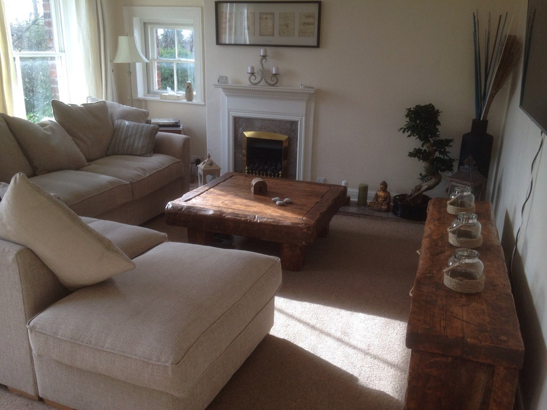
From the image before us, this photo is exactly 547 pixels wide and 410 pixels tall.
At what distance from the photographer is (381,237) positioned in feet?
12.3

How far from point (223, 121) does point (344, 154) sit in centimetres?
125

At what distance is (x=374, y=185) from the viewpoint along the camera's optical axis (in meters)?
4.55

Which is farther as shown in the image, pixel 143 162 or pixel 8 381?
pixel 143 162

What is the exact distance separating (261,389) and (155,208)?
230cm

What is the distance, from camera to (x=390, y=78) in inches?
168

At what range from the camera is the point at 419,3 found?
4.02m

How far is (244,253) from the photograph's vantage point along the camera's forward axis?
2246 mm

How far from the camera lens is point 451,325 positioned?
1581 mm

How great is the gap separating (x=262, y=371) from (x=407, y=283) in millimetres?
1237

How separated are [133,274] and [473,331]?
1280 millimetres

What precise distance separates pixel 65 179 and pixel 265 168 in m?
2.02

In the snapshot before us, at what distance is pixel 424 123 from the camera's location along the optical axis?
392cm

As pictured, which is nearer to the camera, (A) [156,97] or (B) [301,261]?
(B) [301,261]

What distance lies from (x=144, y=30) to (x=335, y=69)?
232 centimetres

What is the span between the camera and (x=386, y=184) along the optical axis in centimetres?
431

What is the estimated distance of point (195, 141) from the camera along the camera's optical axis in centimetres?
545

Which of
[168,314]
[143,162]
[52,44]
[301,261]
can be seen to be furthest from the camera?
[52,44]

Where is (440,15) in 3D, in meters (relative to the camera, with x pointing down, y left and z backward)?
(-1.55, -1.36, -3.99)

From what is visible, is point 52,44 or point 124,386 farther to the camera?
point 52,44

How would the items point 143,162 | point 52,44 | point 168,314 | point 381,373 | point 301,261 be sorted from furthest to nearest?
point 52,44 → point 143,162 → point 301,261 → point 381,373 → point 168,314

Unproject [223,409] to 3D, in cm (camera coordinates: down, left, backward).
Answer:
(81, 20, -193)

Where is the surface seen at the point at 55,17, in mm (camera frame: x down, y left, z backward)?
(-1792, 2083, -4664)
